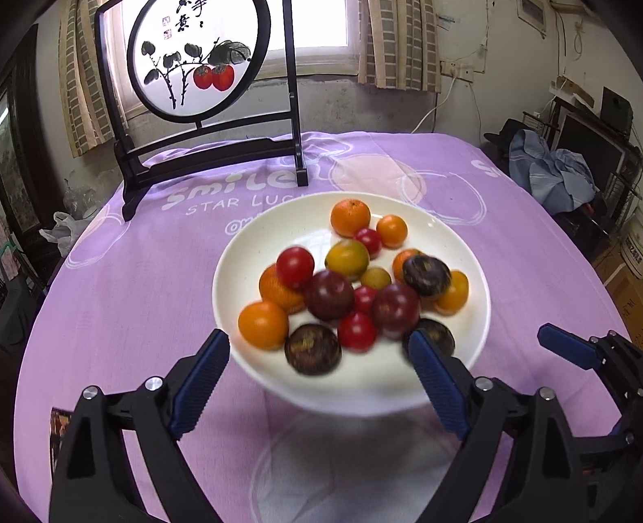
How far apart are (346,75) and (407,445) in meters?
1.110

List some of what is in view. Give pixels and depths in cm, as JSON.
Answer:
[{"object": "purple tablecloth", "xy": [139, 283], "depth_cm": 24.9}, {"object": "white plate", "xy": [465, 251], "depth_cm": 23.5}]

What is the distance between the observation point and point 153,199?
1.318ft

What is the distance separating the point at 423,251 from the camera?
270mm

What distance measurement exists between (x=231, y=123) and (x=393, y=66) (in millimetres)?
640

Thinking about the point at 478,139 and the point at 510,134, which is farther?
the point at 478,139

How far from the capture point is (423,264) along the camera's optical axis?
0.187 m

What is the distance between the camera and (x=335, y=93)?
2.827ft

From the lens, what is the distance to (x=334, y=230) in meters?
0.295

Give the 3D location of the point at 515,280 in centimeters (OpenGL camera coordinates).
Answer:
(23.2, -2.1, -23.2)

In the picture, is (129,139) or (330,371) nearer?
(330,371)

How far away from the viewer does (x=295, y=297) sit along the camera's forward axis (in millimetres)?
195

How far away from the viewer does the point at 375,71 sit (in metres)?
0.700

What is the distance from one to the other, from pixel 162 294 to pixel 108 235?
0.771ft

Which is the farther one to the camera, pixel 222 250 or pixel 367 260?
pixel 222 250

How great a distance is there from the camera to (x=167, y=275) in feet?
0.849

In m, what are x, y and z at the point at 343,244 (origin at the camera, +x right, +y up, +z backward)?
(0.020, 0.016, -0.228)

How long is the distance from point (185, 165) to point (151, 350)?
35.0cm
